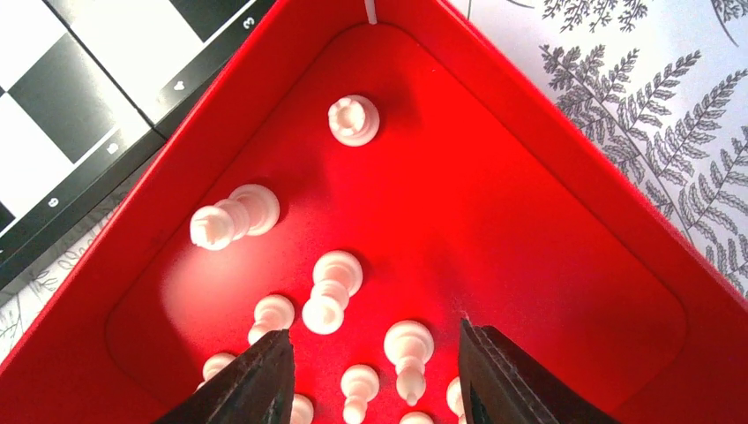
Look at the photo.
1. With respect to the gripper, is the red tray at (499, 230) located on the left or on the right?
Right.
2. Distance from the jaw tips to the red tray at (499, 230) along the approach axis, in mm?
About 57 mm.
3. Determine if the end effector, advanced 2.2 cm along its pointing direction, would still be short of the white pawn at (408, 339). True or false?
True.
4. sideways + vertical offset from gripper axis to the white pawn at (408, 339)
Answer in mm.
Right: 10 mm / down: 34 mm.
